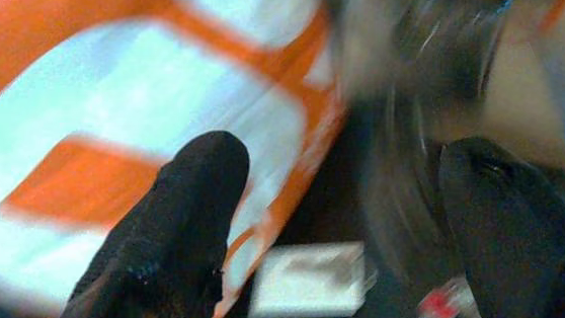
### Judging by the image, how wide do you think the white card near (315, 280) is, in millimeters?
Measured across, the white card near (315, 280) comes to 55mm.

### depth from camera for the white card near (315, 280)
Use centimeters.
The distance between the lens and the white card near (315, 280) is 31.7cm.

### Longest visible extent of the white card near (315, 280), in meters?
The maximum extent of the white card near (315, 280) is roughly 0.085m.

